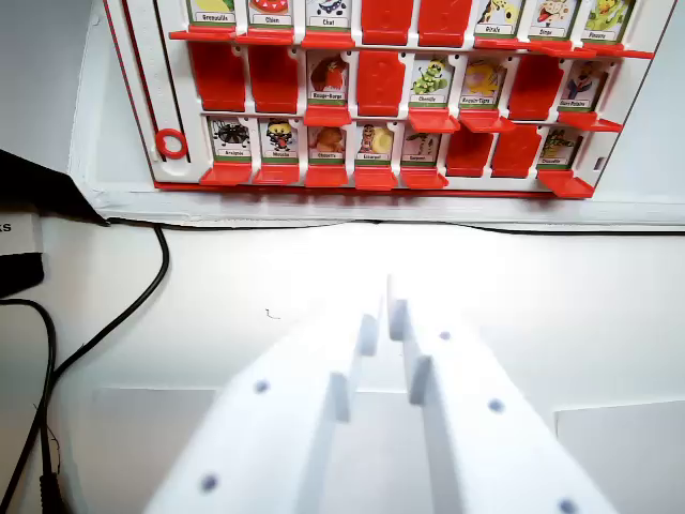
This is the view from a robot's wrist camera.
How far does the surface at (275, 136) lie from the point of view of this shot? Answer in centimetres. 25.0
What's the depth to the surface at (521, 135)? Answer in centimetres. 24.4
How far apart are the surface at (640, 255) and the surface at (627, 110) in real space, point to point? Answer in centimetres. 12.1
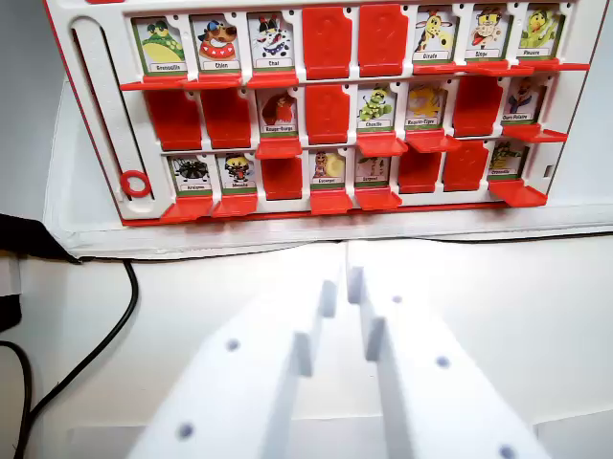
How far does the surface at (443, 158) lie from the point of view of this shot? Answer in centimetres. 22.9
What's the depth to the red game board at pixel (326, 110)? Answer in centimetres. 21.0
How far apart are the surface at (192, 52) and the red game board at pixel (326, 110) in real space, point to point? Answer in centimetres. 8.5
